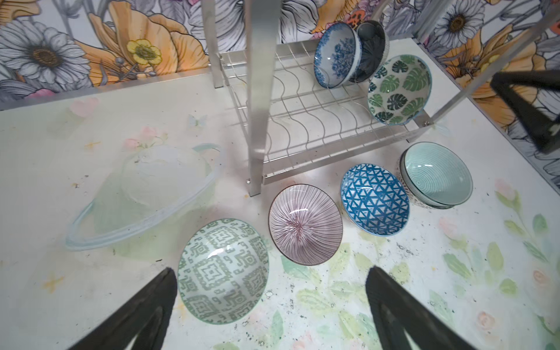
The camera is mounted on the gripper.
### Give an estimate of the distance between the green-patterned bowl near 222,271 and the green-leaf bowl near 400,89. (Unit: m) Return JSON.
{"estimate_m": 0.482}

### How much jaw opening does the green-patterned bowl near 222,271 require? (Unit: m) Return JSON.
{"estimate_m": 0.119}

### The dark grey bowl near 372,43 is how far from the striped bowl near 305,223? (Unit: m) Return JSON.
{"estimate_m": 0.420}

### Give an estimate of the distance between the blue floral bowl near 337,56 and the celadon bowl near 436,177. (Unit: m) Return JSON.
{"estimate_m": 0.319}

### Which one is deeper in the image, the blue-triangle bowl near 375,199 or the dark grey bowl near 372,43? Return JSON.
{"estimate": "dark grey bowl"}

